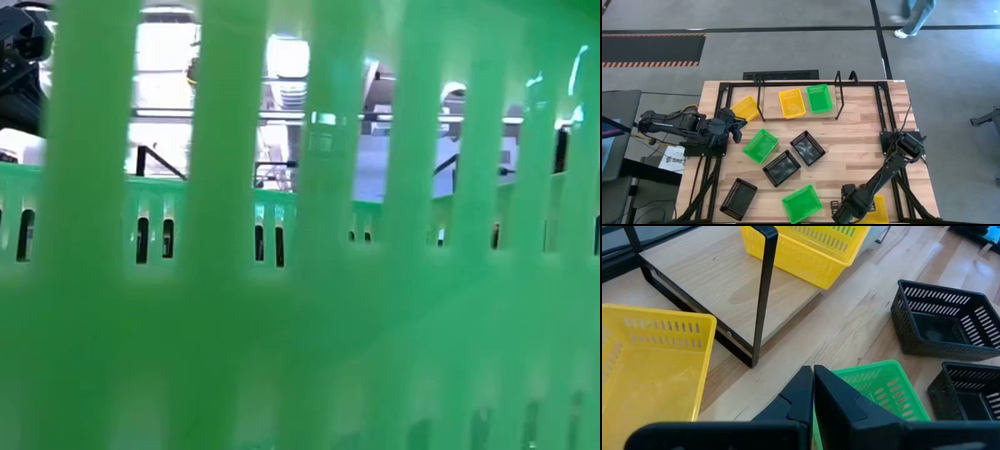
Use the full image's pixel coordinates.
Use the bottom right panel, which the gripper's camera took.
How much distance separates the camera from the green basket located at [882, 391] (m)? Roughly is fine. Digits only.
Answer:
0.28
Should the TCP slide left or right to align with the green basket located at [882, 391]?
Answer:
right
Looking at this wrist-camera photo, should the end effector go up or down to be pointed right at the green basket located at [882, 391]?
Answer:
down
